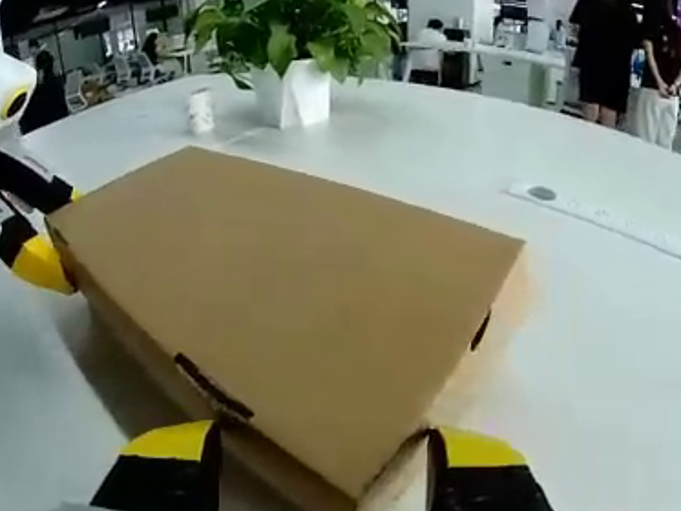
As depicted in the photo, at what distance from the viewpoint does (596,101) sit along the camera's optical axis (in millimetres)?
2086

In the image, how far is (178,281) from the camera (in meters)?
0.156

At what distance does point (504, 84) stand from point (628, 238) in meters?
2.921

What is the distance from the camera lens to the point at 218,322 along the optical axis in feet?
0.443

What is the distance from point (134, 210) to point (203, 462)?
181 mm

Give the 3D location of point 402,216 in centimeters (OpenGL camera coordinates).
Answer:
(3.1, 1.9, -18.8)

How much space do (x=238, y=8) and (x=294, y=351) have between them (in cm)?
62.6

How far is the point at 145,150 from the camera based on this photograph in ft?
2.086

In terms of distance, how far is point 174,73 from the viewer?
16.177 ft

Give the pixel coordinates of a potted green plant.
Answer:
(289,35)

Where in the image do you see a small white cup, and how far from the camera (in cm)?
(199,106), 66.8 cm

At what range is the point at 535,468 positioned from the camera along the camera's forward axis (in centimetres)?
16.8

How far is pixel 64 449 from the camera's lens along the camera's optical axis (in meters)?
0.171

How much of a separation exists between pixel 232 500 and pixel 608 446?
0.214 meters

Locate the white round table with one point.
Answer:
(672, 362)

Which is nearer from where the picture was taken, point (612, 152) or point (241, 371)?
point (241, 371)

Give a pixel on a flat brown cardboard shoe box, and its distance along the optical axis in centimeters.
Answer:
[289, 300], 14.3 centimeters

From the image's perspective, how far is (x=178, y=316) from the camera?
0.451 feet

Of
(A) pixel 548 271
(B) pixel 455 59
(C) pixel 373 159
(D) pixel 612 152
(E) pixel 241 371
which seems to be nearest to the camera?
(E) pixel 241 371

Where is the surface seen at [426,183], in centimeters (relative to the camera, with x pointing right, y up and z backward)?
(10.6, 8.8, -46.2)

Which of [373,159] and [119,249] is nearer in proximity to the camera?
[119,249]
